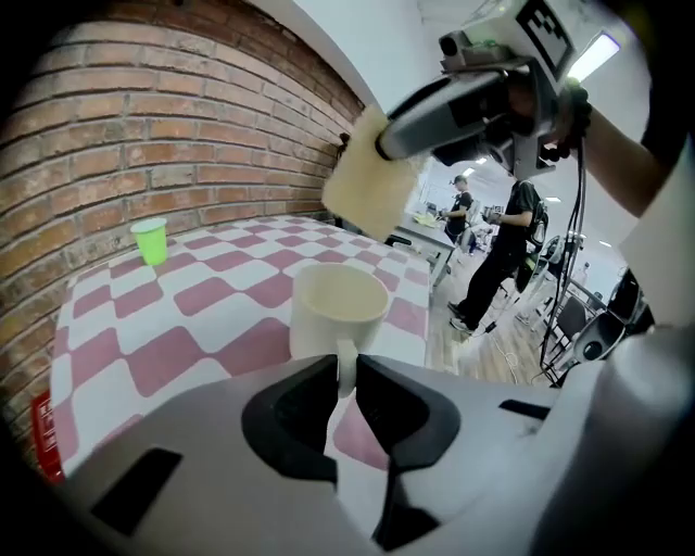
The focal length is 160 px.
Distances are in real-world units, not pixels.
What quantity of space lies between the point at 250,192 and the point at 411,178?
1.839 ft

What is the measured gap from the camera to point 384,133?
9.7 centimetres

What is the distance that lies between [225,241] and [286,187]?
1.256 feet

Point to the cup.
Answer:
(339, 310)

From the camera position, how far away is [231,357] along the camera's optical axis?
0.142 metres

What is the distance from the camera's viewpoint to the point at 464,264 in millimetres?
3722

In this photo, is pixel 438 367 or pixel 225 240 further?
pixel 438 367

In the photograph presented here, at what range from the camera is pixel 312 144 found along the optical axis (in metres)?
0.614

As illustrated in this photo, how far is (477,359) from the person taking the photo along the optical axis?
1.187 m

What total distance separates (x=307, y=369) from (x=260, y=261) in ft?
0.958

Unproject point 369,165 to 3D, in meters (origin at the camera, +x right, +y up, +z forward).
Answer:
(0.018, 0.088, 0.117)

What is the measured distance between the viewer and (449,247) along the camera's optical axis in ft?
3.334

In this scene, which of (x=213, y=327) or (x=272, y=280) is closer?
(x=213, y=327)

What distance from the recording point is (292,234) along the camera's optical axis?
0.491 meters

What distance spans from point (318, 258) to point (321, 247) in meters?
0.080

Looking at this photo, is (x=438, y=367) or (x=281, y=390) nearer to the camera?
(x=281, y=390)

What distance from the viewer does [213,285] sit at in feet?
0.728

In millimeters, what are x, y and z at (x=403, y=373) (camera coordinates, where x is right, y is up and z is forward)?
(30, -53, 80)

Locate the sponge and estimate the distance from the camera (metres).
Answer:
[369,185], 0.126 metres
